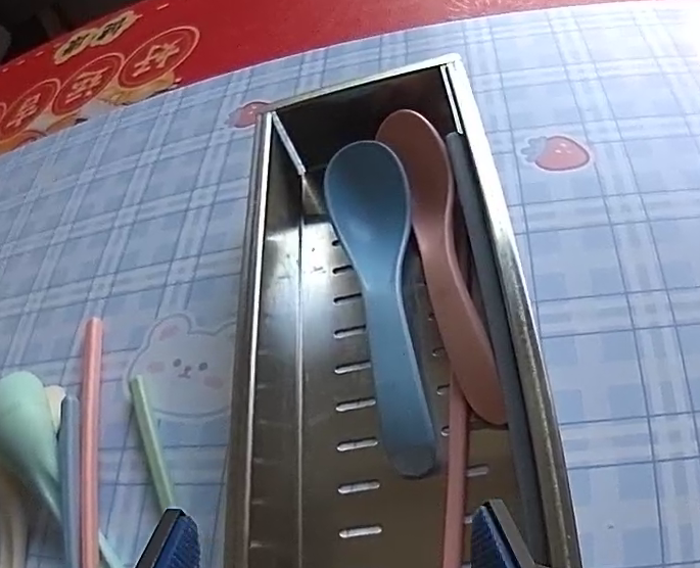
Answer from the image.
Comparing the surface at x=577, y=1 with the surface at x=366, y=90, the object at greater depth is the surface at x=577, y=1.
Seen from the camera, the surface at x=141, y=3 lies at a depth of 560 mm.
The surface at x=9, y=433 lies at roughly 234 mm from the camera.
